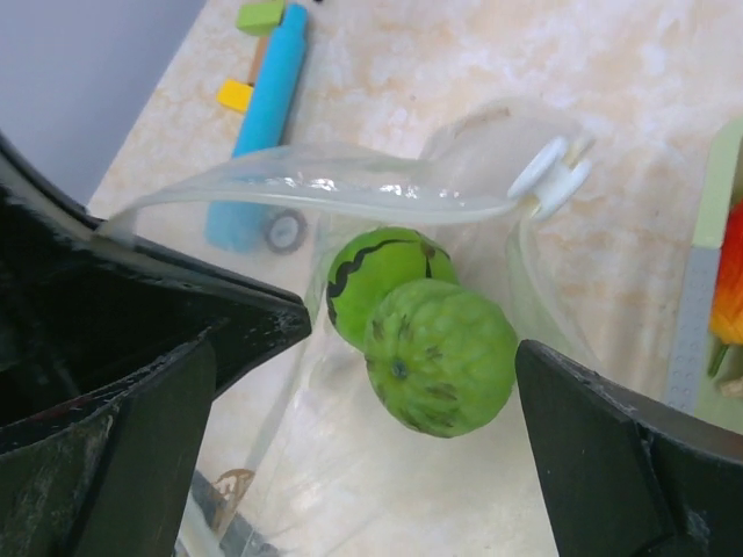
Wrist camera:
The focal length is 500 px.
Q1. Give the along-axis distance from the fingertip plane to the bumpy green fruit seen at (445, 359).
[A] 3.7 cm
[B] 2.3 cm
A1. [A] 3.7 cm

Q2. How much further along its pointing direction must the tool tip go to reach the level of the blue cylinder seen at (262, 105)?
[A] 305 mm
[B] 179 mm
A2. [A] 305 mm

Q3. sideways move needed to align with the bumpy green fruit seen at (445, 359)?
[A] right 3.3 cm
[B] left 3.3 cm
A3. [A] right 3.3 cm

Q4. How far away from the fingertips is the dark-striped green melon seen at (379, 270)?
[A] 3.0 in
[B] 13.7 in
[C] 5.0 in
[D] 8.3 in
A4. [C] 5.0 in

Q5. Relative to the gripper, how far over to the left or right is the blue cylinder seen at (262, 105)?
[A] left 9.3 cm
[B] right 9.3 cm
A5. [A] left 9.3 cm

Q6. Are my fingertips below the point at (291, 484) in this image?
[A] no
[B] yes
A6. [A] no

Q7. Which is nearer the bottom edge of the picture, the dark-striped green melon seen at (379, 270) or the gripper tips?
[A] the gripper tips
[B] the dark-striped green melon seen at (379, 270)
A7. [A] the gripper tips

